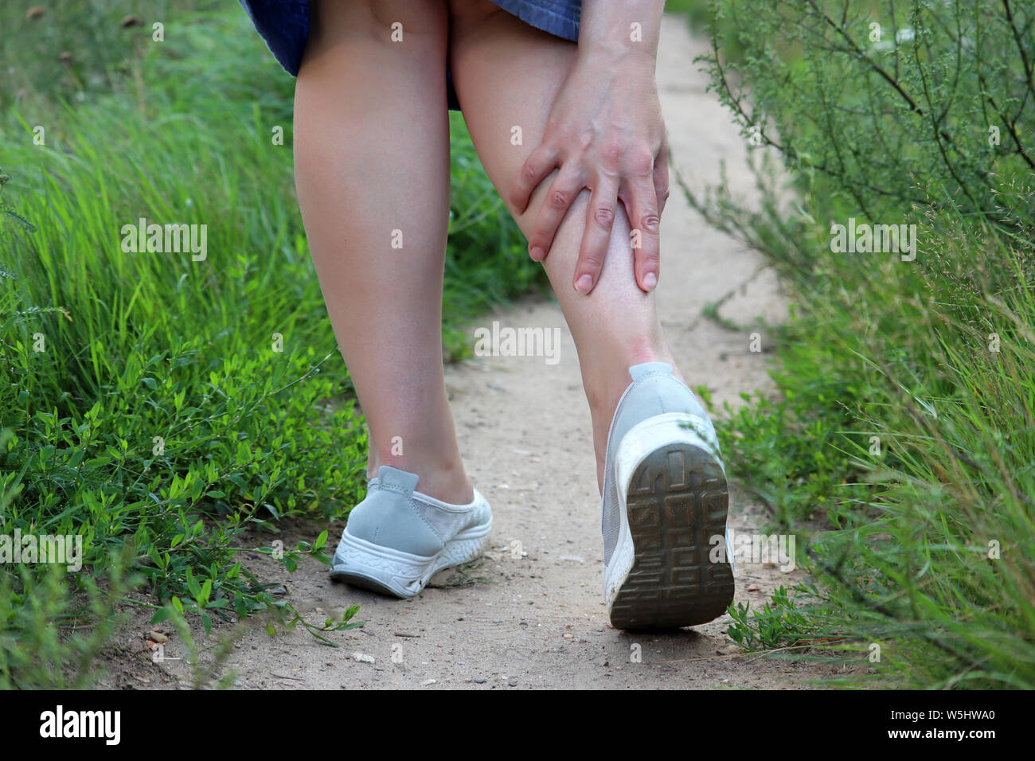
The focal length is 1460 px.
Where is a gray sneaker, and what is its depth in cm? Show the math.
Pixel: (665, 507)
Endpoints: (656, 362), (669, 627)
Span in the image = sqrt((669 - 656)^2 + (627 - 362)^2) = 265 px
Physical span: about 20.5 cm
Depth = focal length * physical span / span in the image = 1460 * 20.5 / 265 = 112.9 cm
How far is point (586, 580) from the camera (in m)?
1.45
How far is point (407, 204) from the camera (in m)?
1.27
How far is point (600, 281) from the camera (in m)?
1.17
